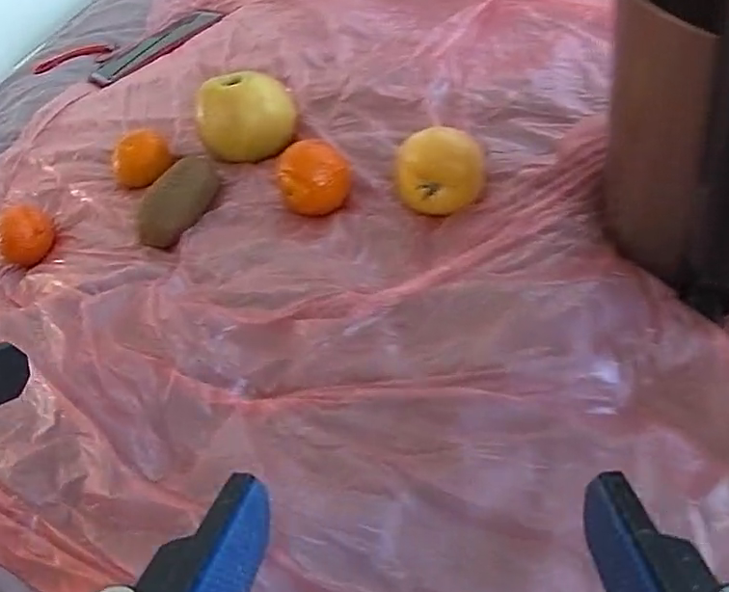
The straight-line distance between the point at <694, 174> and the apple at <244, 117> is 0.28 m.
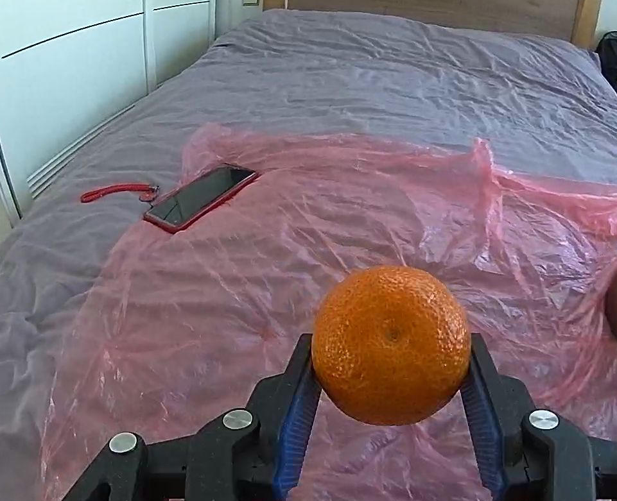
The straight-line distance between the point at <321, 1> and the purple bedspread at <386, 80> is 0.87 m.
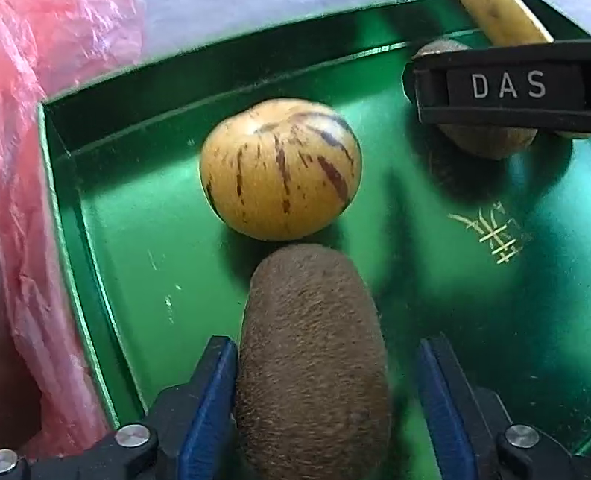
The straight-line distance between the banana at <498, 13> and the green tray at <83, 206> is 0.22 m.
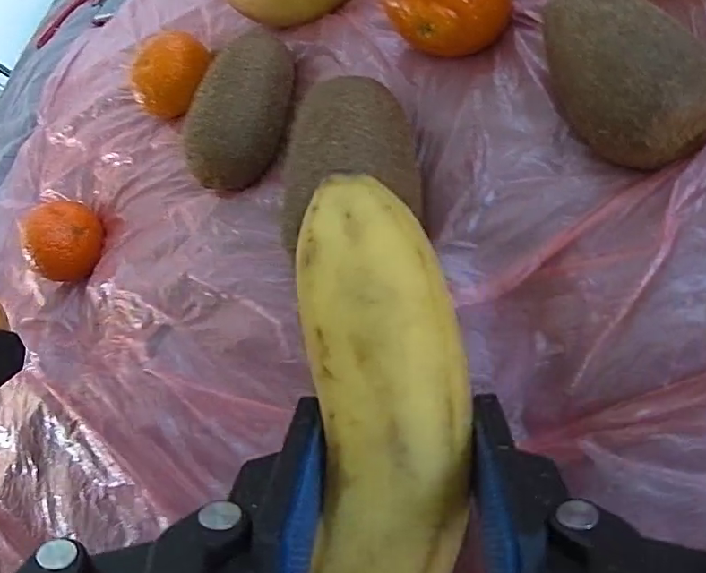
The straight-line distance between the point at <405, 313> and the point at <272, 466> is 0.04 m.
